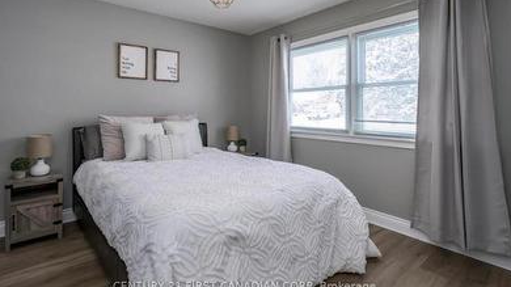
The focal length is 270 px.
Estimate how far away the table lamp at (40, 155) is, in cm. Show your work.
Opposite edges: (39, 134), (39, 176)
Real span ~ 39.6 cm
Span in pixels = 176 - 134 = 42 px
Depth = focal length * real span / span in pixels = 270 * 39.6 / 42 = 254.6 cm
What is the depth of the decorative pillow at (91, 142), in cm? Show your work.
Opposite edges: (89, 124), (93, 159)
Real span ~ 36.6 cm
Span in pixels = sqrt((93 - 89)**2 + (159 - 124)**2) = 35 px
Depth = focal length * real span / span in pixels = 270 * 36.6 / 35 = 282.3 cm
